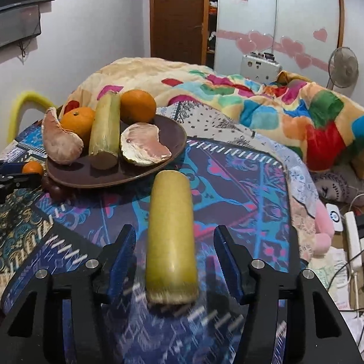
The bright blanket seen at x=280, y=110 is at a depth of 49.0 cm.
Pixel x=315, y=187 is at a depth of 43.6 cm.
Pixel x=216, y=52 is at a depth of 155.4 cm.
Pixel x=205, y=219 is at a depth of 16.3 cm.
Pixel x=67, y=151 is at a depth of 18.2 cm.
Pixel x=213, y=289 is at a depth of 11.5 cm.
